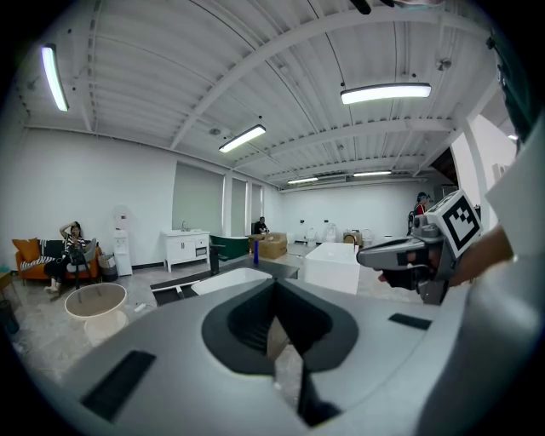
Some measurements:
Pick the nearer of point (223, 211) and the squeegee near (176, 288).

It looks like the squeegee near (176, 288) is nearer.

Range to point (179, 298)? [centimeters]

Maybe 41.4 cm.

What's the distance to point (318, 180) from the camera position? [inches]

It's 194.4 in away.

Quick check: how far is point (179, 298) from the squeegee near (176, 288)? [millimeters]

I get 58 mm.

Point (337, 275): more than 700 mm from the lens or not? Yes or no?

Yes.

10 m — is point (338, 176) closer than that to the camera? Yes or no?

Yes.

